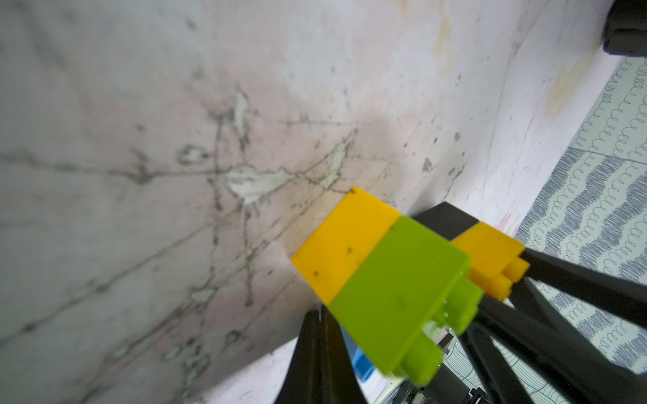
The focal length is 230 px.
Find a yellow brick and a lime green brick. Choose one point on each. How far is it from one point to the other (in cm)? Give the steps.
Yellow brick: pixel (340, 244), depth ≈ 6.7 cm
Lime green brick: pixel (407, 288), depth ≈ 5.4 cm
Difference in the image plane ≈ 1.6 cm
Depth difference = 6.7 − 5.4 = 1.3 cm
Total distance = √(difference in the image plane² + depth difference²) = √(1.6² + 1.3²) = 2.1 cm
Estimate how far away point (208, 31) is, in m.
0.037
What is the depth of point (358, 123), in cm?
6.6
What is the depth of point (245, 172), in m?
0.051
